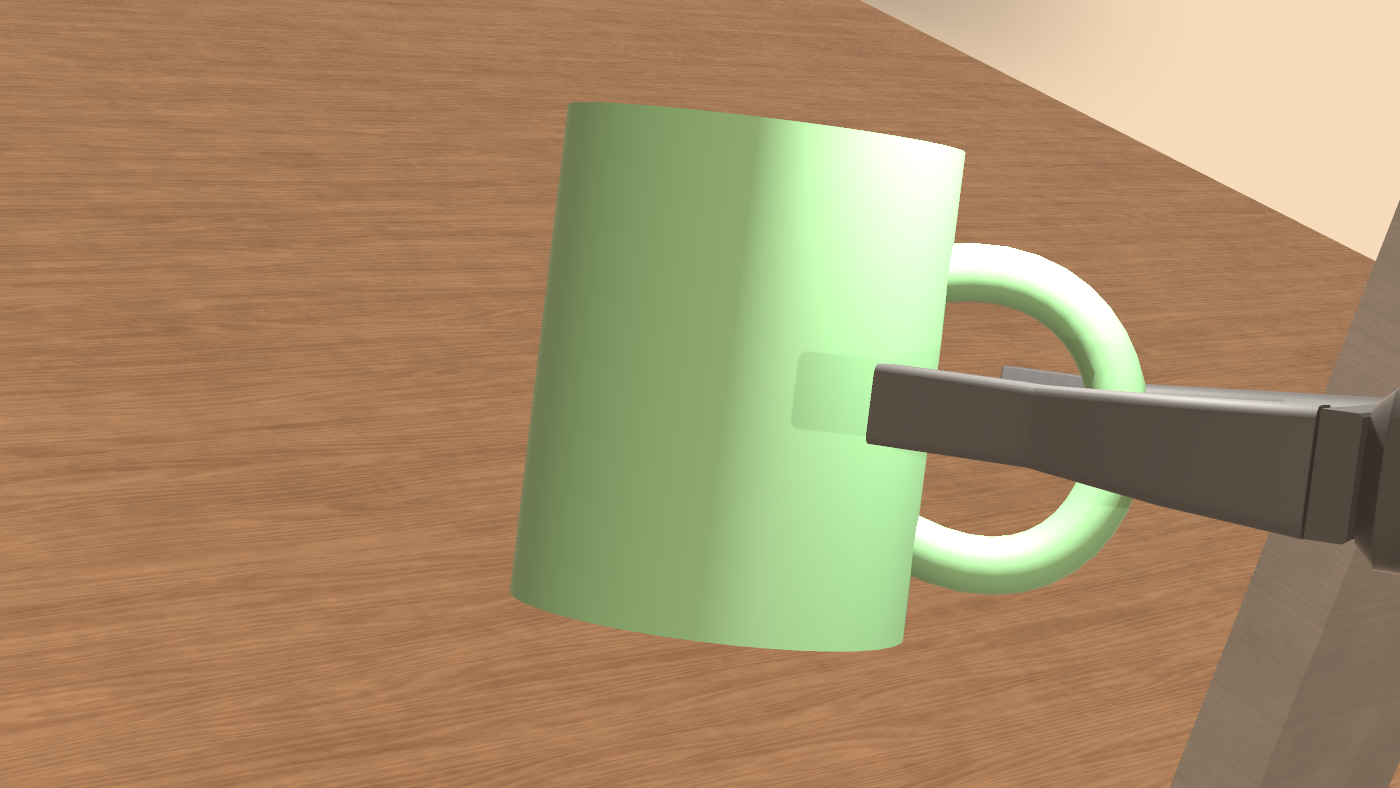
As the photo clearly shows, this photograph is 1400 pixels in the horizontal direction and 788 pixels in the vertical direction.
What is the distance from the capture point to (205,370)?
297.0 centimetres

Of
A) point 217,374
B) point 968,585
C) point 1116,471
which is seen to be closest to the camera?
point 1116,471

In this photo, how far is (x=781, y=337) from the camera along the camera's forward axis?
409mm

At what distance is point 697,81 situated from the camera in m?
4.78

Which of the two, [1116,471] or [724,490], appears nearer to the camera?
[1116,471]

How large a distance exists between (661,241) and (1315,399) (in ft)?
0.41

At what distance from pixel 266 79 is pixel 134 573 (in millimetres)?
1718

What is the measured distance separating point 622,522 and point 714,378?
2.8cm

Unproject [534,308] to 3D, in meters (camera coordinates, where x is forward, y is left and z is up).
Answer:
(3.448, 0.220, 0.114)

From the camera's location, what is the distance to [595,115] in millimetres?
421

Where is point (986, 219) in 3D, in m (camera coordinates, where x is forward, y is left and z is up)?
(4.451, -0.493, 0.300)

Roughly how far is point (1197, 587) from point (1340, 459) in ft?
9.50

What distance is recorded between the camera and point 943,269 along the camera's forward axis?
43.0cm

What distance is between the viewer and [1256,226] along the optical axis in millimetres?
4920

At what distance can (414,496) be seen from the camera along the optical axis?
9.228 ft

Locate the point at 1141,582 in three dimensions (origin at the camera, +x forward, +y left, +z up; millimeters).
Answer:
(3149, -537, -229)

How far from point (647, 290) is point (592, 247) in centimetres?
1.4

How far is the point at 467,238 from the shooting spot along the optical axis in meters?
3.63

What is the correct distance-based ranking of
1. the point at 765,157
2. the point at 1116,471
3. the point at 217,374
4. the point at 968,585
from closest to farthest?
the point at 1116,471, the point at 765,157, the point at 968,585, the point at 217,374

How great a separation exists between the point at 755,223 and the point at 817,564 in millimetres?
55

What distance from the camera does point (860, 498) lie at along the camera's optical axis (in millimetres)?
418

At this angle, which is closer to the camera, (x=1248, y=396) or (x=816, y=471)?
(x=816, y=471)

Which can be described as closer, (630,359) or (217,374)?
(630,359)
